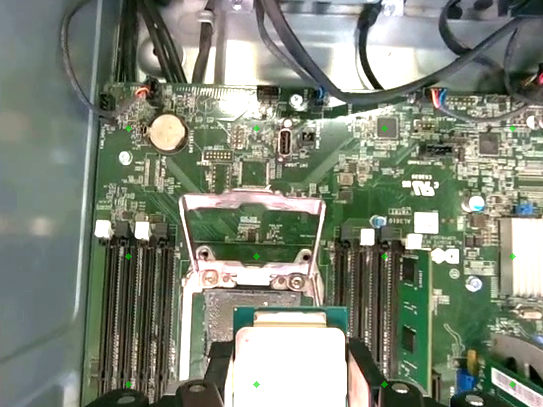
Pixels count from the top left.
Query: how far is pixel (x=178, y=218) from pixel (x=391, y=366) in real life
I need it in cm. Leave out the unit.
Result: 13.8
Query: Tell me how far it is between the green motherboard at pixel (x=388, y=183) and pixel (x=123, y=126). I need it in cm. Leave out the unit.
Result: 15.2
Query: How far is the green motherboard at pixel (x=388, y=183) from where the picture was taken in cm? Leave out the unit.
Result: 21.9
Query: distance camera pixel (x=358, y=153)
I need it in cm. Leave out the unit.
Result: 22.0
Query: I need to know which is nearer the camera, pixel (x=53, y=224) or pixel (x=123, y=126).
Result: pixel (x=53, y=224)
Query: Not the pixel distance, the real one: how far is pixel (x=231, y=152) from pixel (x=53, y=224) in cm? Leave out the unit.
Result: 9.6
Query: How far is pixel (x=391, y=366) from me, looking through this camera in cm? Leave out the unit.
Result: 20.7
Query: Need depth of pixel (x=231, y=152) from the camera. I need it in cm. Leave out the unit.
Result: 21.8
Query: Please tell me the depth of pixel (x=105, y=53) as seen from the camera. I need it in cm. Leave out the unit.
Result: 22.3
